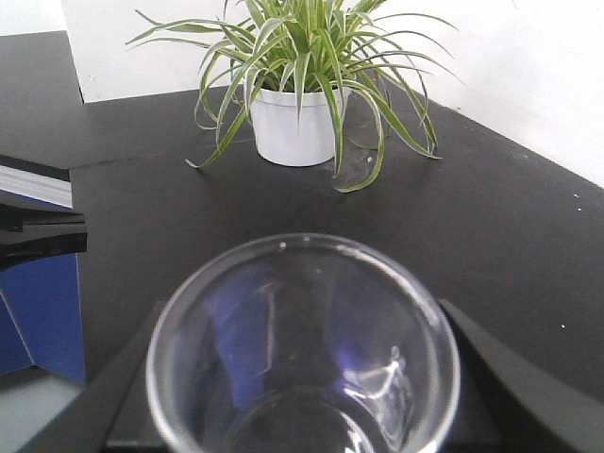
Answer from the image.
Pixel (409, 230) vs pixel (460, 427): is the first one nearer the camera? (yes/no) no
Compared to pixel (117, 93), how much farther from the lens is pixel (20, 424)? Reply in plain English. Pixel (20, 424) is farther by 165 mm.
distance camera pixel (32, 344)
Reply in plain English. Roughly 1207 mm.
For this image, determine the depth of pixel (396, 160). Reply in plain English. Depth: 814 mm.
